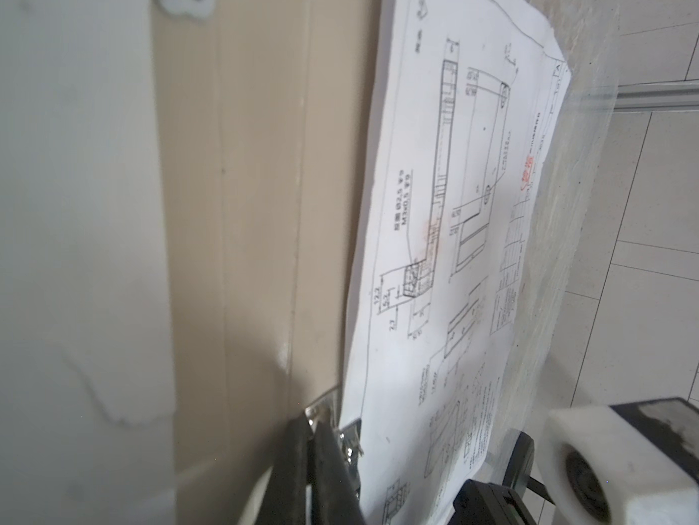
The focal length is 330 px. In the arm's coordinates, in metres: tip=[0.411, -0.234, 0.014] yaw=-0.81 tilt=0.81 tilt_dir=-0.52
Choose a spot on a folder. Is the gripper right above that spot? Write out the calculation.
Folder: pixel (254, 184)
Spot straight below the gripper: (299, 433)
Error right in the picture ≈ -0.014 m
Error up in the picture ≈ 0.066 m
Picture right, in the arm's axes = (cos(yaw), sin(yaw)) = (cos(-0.81), sin(-0.81)) = (0.689, -0.724)
Picture up, in the arm's axes = (-sin(yaw), cos(yaw)) = (0.724, 0.689)
Move = error right × picture right + error up × picture up = -0.014 × (0.689, -0.724) + 0.066 × (0.724, 0.689) = (0.038, 0.056) m
Target = tip + move = (0.411, -0.234) + (0.038, 0.056) = (0.449, -0.178) m
Length of the move = √(0.038² + 0.056²) = 0.068 m
Lined up (within 0.02 m)? 0.068 ≥ 0.02, so no
